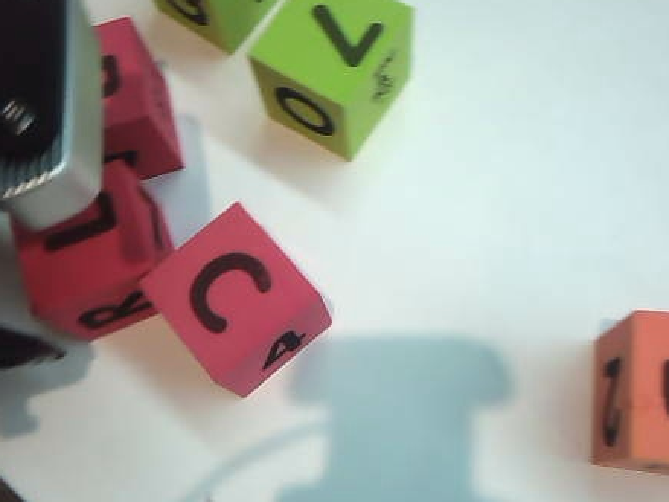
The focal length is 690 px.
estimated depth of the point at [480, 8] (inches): 13.5
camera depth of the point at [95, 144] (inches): 7.4
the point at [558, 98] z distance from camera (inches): 12.8
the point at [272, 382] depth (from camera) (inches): 11.6
